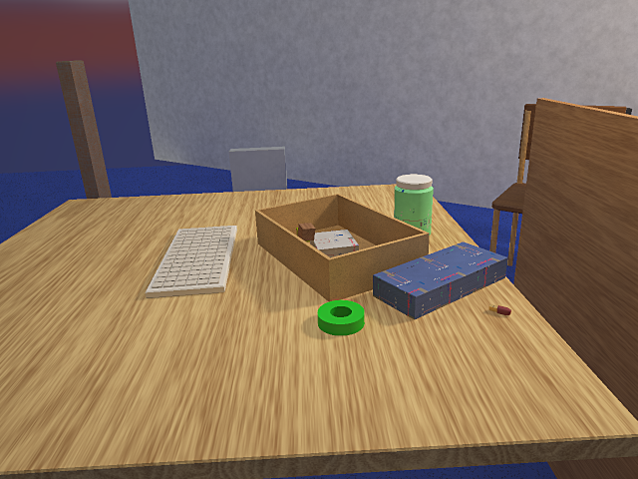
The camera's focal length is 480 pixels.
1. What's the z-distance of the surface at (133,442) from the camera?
500 millimetres from the camera.
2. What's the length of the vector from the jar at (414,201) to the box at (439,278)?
Close to 254 millimetres.
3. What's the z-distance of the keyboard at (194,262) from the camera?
The keyboard at (194,262) sits about 883 millimetres away.
